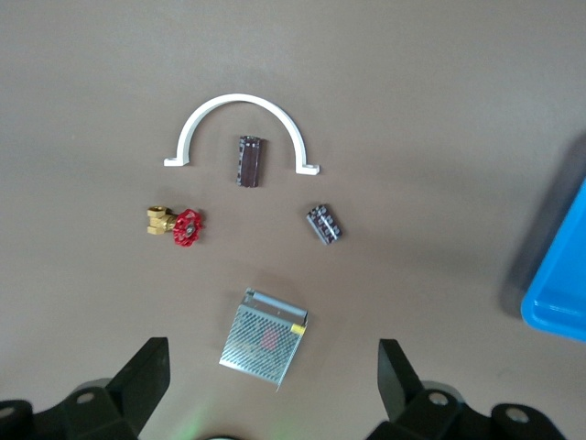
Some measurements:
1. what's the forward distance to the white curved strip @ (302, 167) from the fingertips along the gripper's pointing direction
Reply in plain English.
Along the gripper's pointing direction, the white curved strip @ (302, 167) lies ahead of the fingertips by 28.7 cm.
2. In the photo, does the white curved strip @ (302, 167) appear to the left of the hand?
No
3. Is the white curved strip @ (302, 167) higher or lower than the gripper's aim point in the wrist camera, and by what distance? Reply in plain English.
The vertical component of the white curved strip @ (302, 167)'s offset from the gripper axis, in the wrist image, is 10.8 cm up.
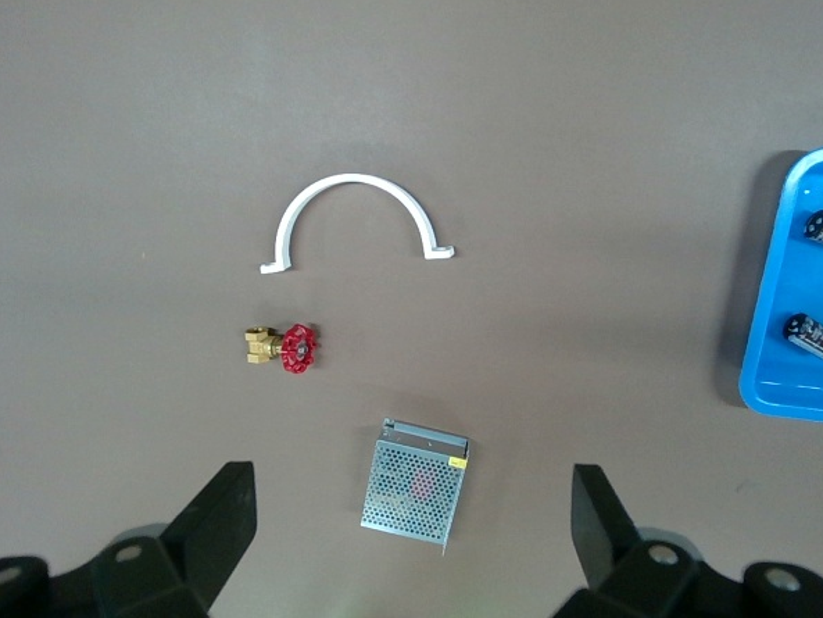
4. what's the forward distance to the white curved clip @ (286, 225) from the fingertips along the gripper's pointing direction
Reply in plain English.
Along the gripper's pointing direction, the white curved clip @ (286, 225) lies ahead of the fingertips by 38.8 cm.
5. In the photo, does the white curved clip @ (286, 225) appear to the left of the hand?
Yes
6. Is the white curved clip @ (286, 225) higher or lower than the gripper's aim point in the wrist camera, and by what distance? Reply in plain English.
The vertical component of the white curved clip @ (286, 225)'s offset from the gripper axis, in the wrist image, is 9.4 cm up.
